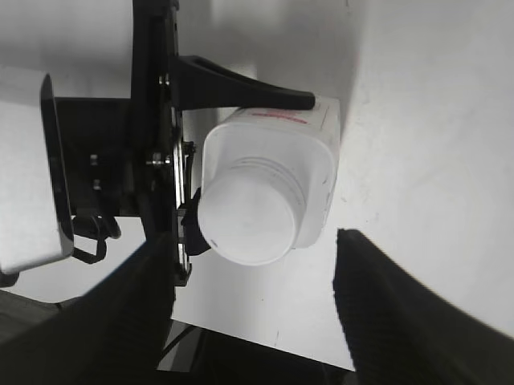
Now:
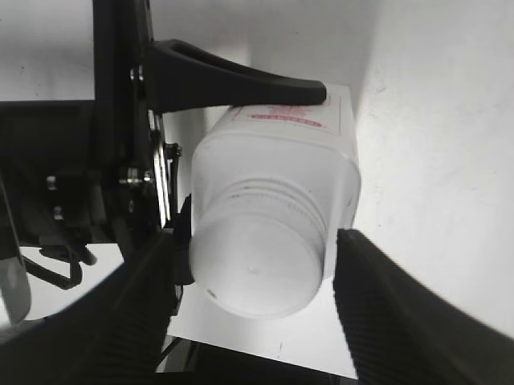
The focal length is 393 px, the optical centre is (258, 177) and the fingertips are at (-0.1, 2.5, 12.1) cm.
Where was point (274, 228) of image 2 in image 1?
[262, 190]
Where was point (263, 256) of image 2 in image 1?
[253, 211]
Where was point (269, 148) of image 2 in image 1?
[263, 136]
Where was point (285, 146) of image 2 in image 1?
[275, 134]
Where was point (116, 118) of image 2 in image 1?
[146, 113]
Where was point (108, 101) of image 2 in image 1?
[141, 100]
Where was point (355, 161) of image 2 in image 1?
[332, 150]
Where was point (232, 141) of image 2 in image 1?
[235, 130]
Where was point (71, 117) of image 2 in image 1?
[111, 111]
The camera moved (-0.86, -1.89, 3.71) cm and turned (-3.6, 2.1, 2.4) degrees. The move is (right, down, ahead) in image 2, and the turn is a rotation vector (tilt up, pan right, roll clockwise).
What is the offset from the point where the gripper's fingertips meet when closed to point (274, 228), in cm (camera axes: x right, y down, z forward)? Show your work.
In image 1: (262, 190)
Lens distortion: small
Corrected for the turn = (262, 190) rotated by (3.6, -2.1, -2.4) degrees = (248, 165)
Disparity in y = 165 - 228 = -63 px
Pixels from centre = 165 - 177 = -12 px
Depth = (focal length * move down - pixels from centre * move ahead) / disparity = (393 * (-1.89) - (-12) * 3.71) / (-63) = (-742.77 - (-44.52)) / (-63) = -698.25 / (-63) = 11.1 cm
Right of the camera = (x - centre x) * depth / focal length = (274 - 258) * 11.1 / 393 = 0.5 cm
Down from the camera = (y - centre y) * depth / focal length = (228 - 177) * 11.1 / 393 = 1.4 cm
Offset = (right, down, depth) - fingertips = (0.5, 1.4, 11.1) - (-0.1, 2.5, 12.1) = (0.6, -1.1, -1.0) cm
Is that point where the fingertips would close? maybe
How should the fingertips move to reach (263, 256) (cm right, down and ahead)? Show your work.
In image 1: (253, 211)
Lens distortion: small
Corrected for the turn = (253, 211) rotated by (3.6, -2.1, -2.4) degrees = (240, 187)
Disparity in y = 187 - 256 = -69 px
Pixels from centre = 187 - 177 = 10 px
Depth = (focal length * move down - pixels from centre * move ahead) / disparity = (393 * (-1.89) - 10 * 3.71) / (-69) = (-742.77 - 37.1) / (-69) = -779.87 / (-69) = 11.3 cm
Right of the camera = (x - centre x) * depth / focal length = (263 - 258) * 11.3 / 393 = 0.1 cm
Down from the camera = (y - centre y) * depth / focal length = (256 - 177) * 11.3 / 393 = 2.3 cm
Offset = (right, down, depth) - fingertips = (0.1, 2.3, 11.3) - (-0.1, 2.5, 12.1) = (0.2, -0.2, -0.8) cm
Is that point where the fingertips would close? yes
